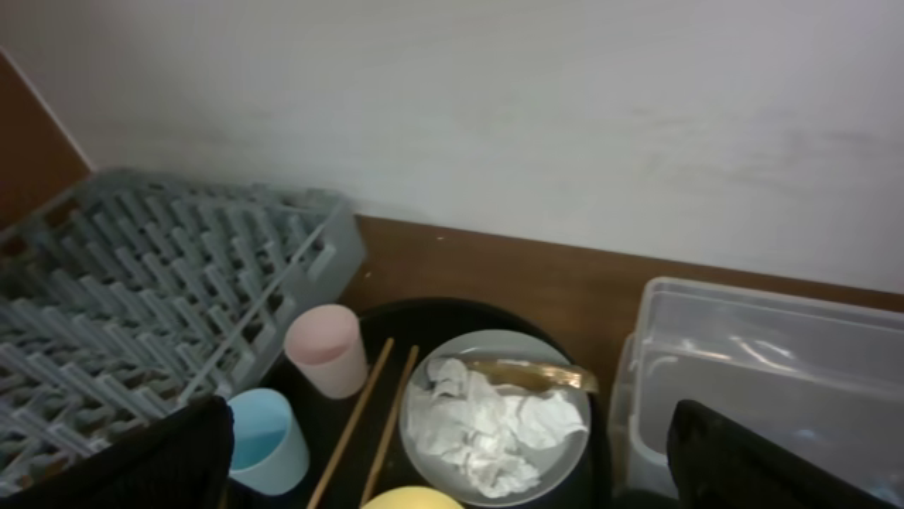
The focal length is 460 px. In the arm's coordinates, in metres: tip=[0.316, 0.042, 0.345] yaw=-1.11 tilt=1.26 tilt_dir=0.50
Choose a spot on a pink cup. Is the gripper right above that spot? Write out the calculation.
Pink cup: at (325, 347)
Going straight down, the gripper lands: below the image
Error right in the image ≈ -0.168 m
Error up in the image ≈ 0.246 m
Image right, in the arm's axes = (cos(yaw), sin(yaw)) = (cos(-1.11), sin(-1.11)) = (0.445, -0.896)
Image up, in the arm's axes = (-sin(yaw), cos(yaw)) = (0.896, 0.445)
Move = error right · image right + error up · image up = -0.168 · (0.445, -0.896) + 0.246 · (0.896, 0.445) = (0.146, 0.260) m
Goal = tip + move = (0.316, 0.042) + (0.146, 0.260) = (0.462, 0.302) m
Length of the move = √(0.146² + 0.260²) = 0.298 m
Lined up (within 0.02 m)? 0.298 ≥ 0.02, so no
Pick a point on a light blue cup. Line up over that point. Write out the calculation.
Light blue cup: at (269, 467)
Going straight down, the gripper lands: below the image
Error right in the image ≈ -0.185 m
Error up in the image ≈ 0.114 m
Image right, in the arm's axes = (cos(yaw), sin(yaw)) = (cos(-1.11), sin(-1.11)) = (0.445, -0.896)
Image up, in the arm's axes = (-sin(yaw), cos(yaw)) = (0.896, 0.445)
Move = error right · image right + error up · image up = -0.185 · (0.445, -0.896) + 0.114 · (0.896, 0.445) = (0.020, 0.216) m
Goal = tip + move = (0.316, 0.042) + (0.020, 0.216) = (0.336, 0.258) m
Length of the move = √(0.020² + 0.216²) = 0.217 m
Lined up to begin with (within 0.02 m)? 0.217 ≥ 0.02, so no
